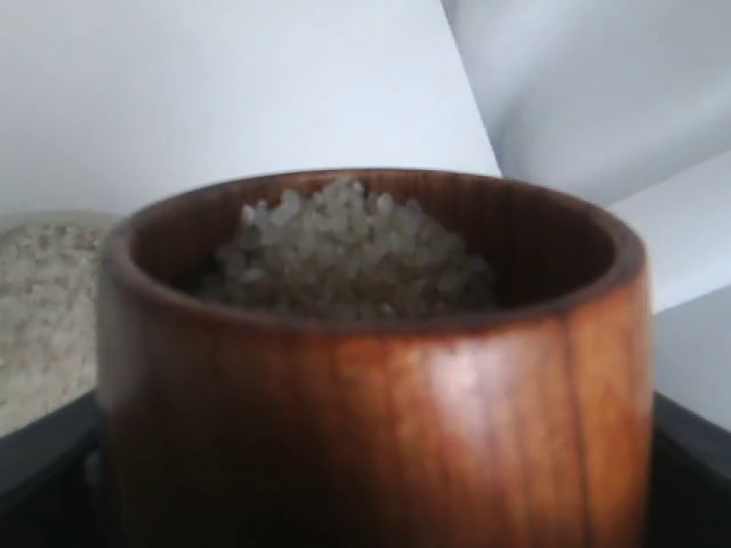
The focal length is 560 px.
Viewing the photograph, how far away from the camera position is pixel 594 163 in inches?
17.23

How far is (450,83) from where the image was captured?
47.5 centimetres

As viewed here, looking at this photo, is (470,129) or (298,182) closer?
(298,182)

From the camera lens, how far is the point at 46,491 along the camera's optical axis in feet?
0.224

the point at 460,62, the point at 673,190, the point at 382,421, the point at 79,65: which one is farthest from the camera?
the point at 460,62

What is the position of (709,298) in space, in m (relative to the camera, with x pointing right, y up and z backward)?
(0.236, -0.032, -0.388)

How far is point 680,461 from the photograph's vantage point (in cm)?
7.3

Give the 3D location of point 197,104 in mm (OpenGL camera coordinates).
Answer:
(-92, 81, -311)

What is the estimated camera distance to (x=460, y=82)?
0.486m

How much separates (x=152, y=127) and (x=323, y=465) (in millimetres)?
266

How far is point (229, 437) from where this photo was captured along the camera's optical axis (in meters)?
0.059

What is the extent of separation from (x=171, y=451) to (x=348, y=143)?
323mm

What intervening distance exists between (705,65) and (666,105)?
0.108 ft

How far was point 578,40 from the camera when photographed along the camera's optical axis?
1.485ft

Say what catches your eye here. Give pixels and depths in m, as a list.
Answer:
- wooden cup (377, 378): 0.055 m

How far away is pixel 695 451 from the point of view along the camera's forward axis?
7.3 cm

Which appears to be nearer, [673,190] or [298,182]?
[298,182]

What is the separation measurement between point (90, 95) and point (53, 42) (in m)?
0.031
